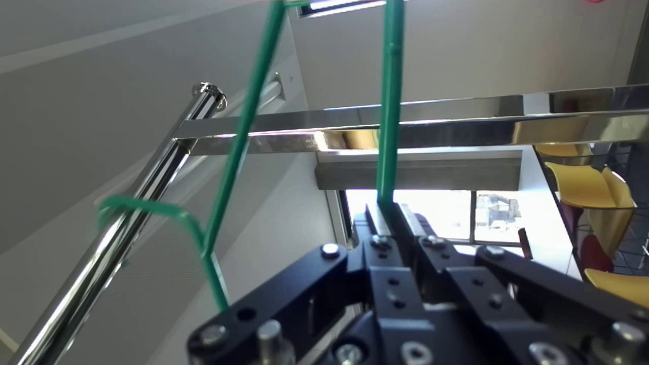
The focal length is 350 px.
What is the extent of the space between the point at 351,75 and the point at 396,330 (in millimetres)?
3535

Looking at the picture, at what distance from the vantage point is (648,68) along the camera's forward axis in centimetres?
260.8

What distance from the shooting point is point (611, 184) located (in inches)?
80.32

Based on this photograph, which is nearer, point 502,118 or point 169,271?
point 502,118

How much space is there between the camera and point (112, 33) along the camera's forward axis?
3.965 feet

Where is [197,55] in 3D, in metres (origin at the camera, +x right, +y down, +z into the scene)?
(-0.559, -0.586, 1.599)

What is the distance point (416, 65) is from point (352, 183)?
148.1 centimetres

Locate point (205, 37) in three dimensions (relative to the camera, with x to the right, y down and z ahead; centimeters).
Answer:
(-54.1, -68.7, 165.1)

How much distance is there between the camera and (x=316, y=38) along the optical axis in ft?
11.061

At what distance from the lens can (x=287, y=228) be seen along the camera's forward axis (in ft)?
10.098

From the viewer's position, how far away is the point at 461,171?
11.665 feet

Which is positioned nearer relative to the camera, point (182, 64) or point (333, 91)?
point (182, 64)

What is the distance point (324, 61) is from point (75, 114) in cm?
268.3

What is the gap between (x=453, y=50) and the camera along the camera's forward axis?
3.053 m

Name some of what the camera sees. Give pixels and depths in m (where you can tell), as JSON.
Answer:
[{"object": "shiny rail", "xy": [74, 299], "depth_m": 0.227}, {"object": "flat metal post", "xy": [456, 133], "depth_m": 0.227}, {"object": "green hanger", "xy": [390, 127]}]

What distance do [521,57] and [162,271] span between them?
10.229 feet

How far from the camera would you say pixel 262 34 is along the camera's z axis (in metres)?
2.116

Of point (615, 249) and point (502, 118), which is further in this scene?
point (615, 249)
